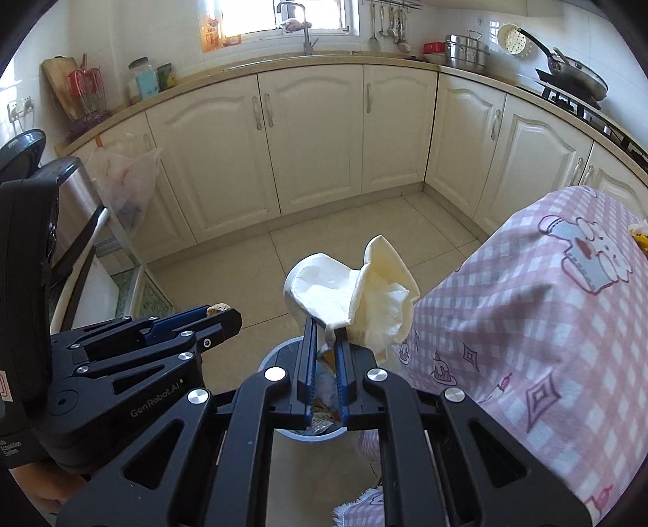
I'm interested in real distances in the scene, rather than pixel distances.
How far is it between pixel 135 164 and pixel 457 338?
987mm

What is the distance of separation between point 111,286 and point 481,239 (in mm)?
1531

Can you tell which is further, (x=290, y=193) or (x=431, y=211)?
(x=431, y=211)

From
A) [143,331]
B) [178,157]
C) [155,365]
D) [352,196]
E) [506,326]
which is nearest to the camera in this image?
[155,365]

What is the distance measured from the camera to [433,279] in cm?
97.8

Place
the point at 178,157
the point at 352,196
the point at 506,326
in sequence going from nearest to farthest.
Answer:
the point at 506,326 < the point at 178,157 < the point at 352,196

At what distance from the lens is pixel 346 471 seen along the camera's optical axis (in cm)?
53.0

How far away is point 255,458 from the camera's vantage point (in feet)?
0.14

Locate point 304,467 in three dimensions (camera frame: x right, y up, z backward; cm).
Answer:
(-5.3, -58.7, -54.5)

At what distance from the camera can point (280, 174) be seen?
3.342ft

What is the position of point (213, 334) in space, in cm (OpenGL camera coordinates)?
(-6.1, -3.9, -12.7)

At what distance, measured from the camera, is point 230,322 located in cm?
15.3

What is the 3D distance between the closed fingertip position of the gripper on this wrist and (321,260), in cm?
4.1

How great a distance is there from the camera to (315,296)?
13.3 cm

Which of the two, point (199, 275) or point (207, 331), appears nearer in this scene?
point (207, 331)

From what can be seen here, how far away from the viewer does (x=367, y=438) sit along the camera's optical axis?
1.250ft

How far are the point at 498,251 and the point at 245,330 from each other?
85.3 centimetres

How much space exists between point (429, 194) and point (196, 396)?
1538mm

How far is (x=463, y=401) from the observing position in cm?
5.8

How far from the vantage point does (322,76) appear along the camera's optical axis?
762mm

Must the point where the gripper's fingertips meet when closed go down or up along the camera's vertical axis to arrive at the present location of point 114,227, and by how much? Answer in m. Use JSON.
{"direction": "up", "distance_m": 0.140}

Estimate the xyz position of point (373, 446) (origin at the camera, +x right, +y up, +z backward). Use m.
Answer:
(0.084, -0.304, -0.330)

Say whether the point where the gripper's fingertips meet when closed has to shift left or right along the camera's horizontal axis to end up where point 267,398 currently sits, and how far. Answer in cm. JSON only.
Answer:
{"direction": "left", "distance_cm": 1.8}

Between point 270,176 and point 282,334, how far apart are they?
64.6cm

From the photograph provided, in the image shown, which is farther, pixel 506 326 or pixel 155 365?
pixel 506 326

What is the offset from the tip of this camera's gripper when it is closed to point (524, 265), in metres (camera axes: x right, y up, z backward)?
(0.152, 0.035, -0.016)

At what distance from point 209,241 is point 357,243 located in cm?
70.0
